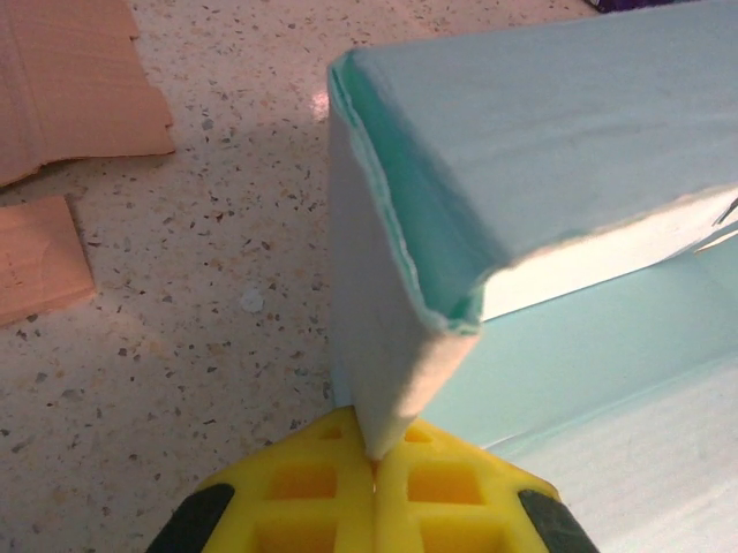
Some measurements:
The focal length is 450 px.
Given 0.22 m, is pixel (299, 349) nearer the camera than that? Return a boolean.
True
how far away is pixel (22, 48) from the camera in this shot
It's 15.1 cm away.
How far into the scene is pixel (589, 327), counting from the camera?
I'd estimate 15.2 cm.
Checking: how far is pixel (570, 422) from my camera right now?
Somewhere near 13.9 cm.
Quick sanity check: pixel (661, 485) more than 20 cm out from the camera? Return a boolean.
False
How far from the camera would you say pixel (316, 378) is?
It's about 13.8 cm away.
